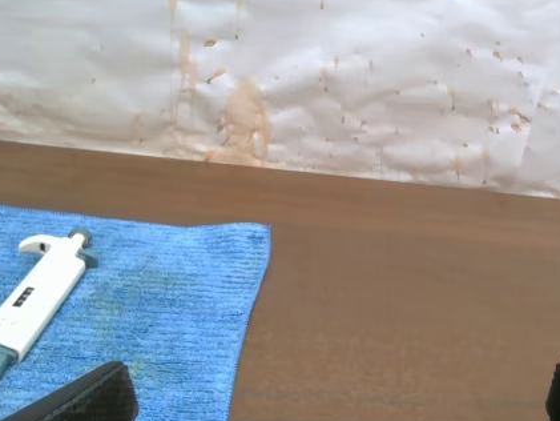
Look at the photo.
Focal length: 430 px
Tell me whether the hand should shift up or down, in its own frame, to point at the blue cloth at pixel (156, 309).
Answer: down
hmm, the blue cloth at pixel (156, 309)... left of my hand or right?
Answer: left
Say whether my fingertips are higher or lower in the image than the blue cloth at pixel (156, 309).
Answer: lower
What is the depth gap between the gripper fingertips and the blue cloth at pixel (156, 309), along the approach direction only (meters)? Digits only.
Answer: 0.198
